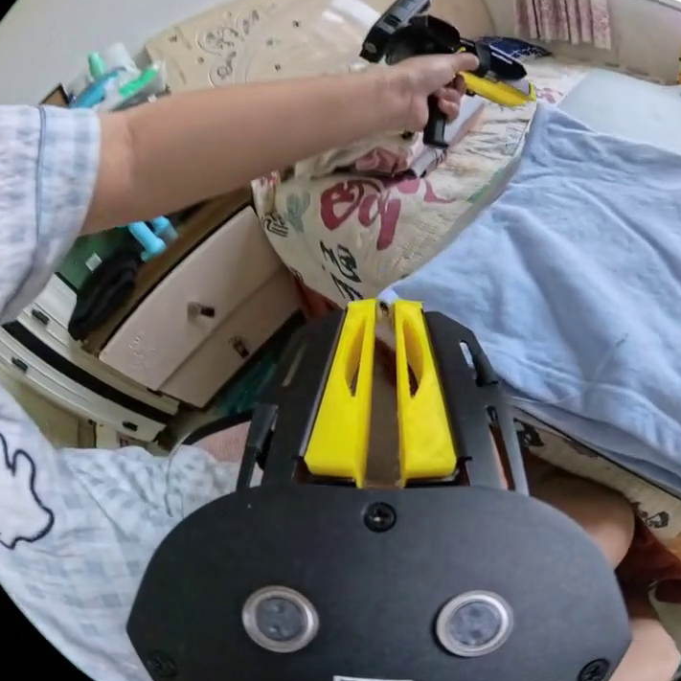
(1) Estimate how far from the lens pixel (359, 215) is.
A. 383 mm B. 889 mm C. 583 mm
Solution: A
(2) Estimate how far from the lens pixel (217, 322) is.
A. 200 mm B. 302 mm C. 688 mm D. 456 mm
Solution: C
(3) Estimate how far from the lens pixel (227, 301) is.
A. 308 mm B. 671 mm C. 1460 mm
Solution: B
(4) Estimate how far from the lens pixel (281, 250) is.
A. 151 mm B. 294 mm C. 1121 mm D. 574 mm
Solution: D
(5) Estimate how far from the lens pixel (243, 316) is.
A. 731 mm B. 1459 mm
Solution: A
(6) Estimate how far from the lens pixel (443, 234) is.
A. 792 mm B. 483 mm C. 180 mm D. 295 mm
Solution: D
